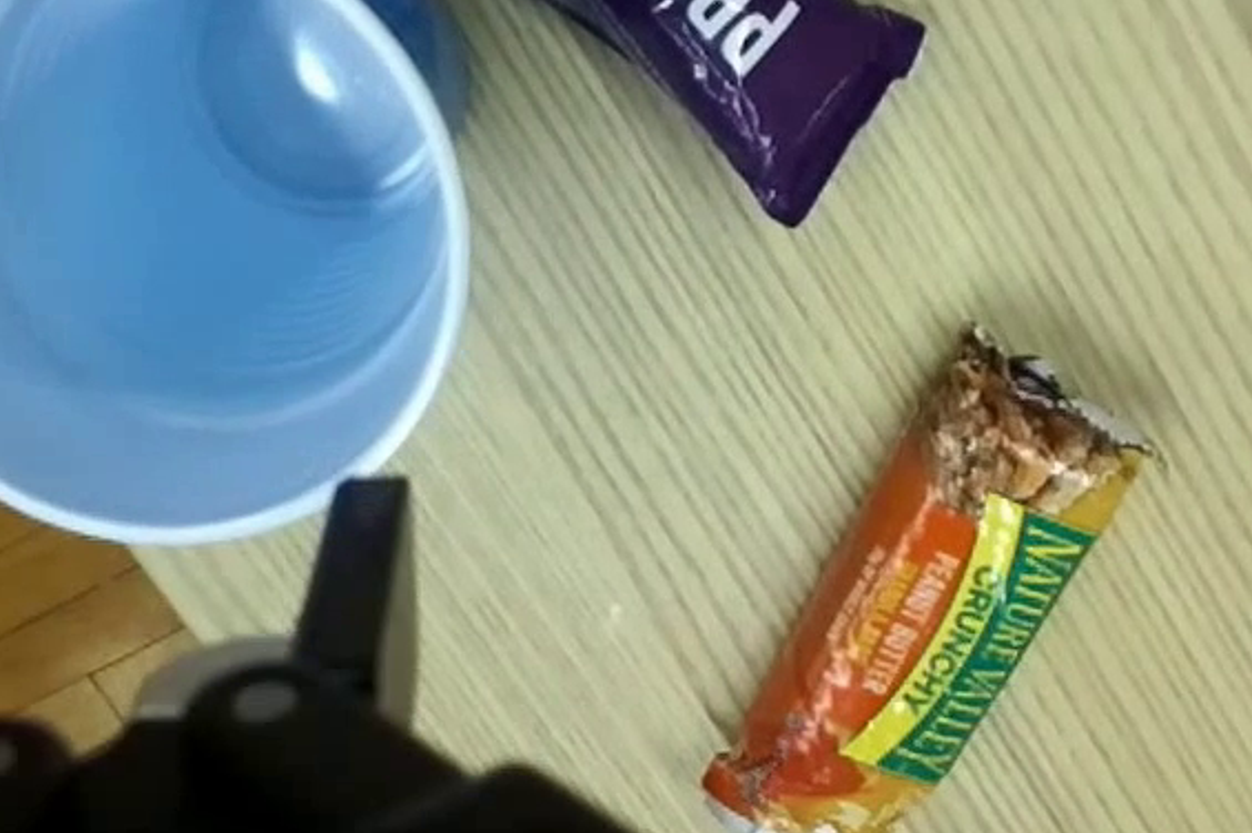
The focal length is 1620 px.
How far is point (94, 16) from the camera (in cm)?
27.8
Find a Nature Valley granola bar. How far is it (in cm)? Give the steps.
Location: (931, 612)
Endpoints: (832, 560), (1014, 675)
Size in the image = √((1014 − 832)² + (675 − 560)²) = 215 px
Real size ≈ 4.3 cm
Depth = focal length × real size ÷ size in the image = 1620 × 4.3 ÷ 215 = 32.4 cm
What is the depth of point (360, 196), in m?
0.334
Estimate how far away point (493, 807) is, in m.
0.096
